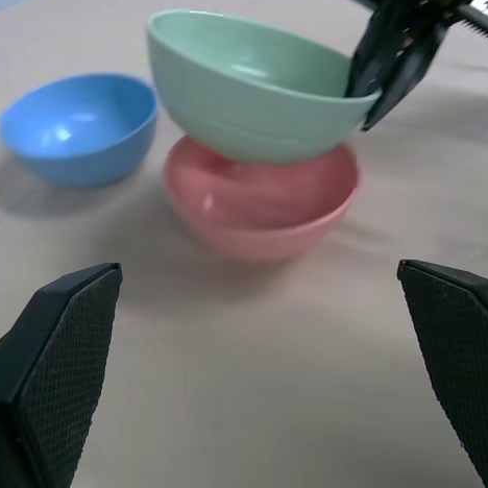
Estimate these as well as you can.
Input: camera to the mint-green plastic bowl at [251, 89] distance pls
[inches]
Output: 7.8 in.
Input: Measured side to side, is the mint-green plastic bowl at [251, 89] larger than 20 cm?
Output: nope
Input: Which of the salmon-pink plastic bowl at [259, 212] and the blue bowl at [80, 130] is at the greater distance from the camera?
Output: I'd go with the blue bowl.
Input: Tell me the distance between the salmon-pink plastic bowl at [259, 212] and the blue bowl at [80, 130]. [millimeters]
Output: Around 205 mm, point to point.
